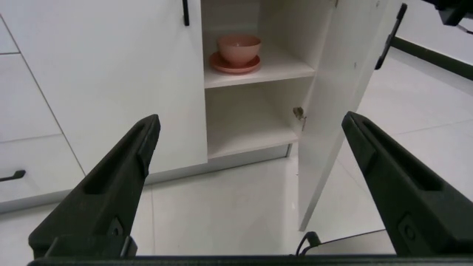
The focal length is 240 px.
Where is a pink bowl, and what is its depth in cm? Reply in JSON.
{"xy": [242, 48], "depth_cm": 69.5}
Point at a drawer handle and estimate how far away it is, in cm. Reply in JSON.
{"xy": [18, 174], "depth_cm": 64.4}
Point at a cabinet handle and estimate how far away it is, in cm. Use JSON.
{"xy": [186, 23], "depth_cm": 52.5}
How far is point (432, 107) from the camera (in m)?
1.413
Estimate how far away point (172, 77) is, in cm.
60.8
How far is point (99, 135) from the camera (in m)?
0.647
